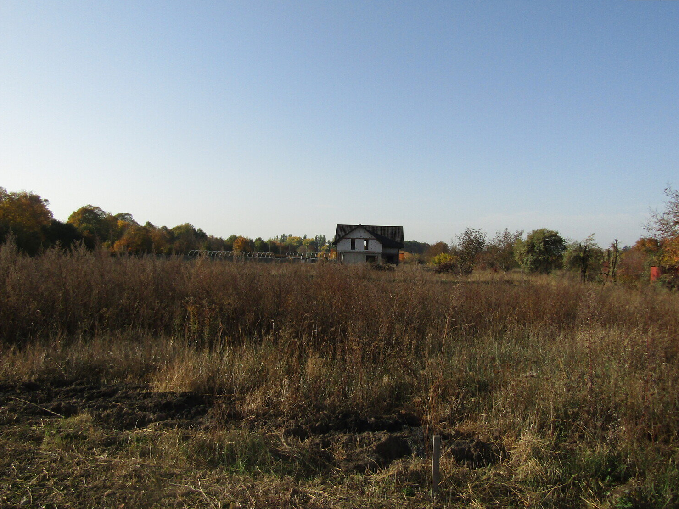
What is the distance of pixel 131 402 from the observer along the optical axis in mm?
4577

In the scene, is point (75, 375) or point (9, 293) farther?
point (9, 293)

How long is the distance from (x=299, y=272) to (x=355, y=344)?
446 cm

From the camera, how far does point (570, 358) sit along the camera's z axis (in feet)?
18.2

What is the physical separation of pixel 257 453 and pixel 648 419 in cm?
362

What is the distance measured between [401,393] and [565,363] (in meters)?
2.17

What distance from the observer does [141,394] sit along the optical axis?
4780mm

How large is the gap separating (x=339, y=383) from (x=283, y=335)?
1738 mm

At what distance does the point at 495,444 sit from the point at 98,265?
8409mm

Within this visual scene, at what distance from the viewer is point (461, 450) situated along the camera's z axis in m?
3.63

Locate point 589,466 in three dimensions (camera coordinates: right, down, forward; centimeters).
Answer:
(207, 176, 340)

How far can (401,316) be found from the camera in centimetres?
722

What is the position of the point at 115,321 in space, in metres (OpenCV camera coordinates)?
(-4.26, 1.29, 7.83)

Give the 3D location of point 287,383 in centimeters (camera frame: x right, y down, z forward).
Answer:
(-59, 148, 471)

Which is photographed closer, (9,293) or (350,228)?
(9,293)

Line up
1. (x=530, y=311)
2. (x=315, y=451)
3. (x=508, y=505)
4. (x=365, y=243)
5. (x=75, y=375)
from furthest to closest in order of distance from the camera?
(x=365, y=243), (x=530, y=311), (x=75, y=375), (x=315, y=451), (x=508, y=505)

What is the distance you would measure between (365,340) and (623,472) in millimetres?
3240

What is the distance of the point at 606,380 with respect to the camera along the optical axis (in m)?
4.52

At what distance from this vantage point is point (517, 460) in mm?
3537

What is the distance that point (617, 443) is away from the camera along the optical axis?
3614 mm

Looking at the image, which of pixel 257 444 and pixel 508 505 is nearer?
pixel 508 505

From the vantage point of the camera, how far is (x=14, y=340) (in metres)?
7.02

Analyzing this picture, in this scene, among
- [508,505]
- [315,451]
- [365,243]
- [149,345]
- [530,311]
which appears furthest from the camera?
[365,243]
